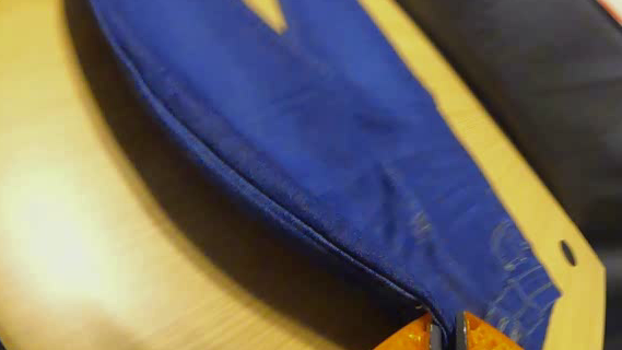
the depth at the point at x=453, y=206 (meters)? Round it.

approx. 0.35 meters

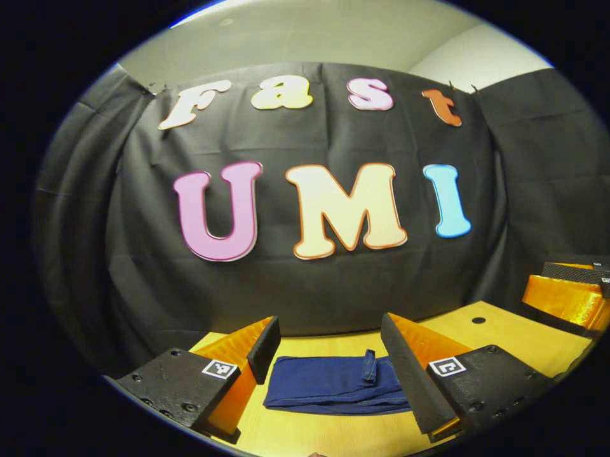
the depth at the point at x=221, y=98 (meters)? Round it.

approx. 0.60 meters

